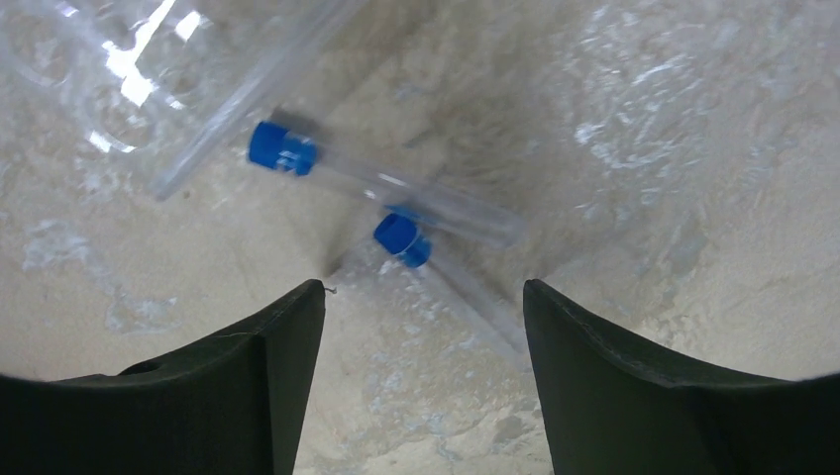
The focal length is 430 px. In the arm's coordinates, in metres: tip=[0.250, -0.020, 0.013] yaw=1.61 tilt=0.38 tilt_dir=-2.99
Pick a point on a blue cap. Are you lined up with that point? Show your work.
Blue cap: at (397, 235)
Where the gripper would land: (424, 277)
Error right in the picture ≈ -0.008 m
Error up in the picture ≈ 0.022 m
Picture right, in the arm's axes = (cos(yaw), sin(yaw)) = (cos(1.61), sin(1.61)) = (-0.039, 0.999)
Picture up, in the arm's axes = (-sin(yaw), cos(yaw)) = (-0.999, -0.039)
Move = error right · picture right + error up · picture up = -0.008 · (-0.039, 0.999) + 0.022 · (-0.999, -0.039) = (-0.022, -0.009) m
New position = tip + move = (0.250, -0.020) + (-0.022, -0.009) = (0.228, -0.029) m
Length of the move = √((-0.022)² + (-0.009)²) = 0.024 m
Lined up (within 0.02 m)? 0.024 ≥ 0.02, so no
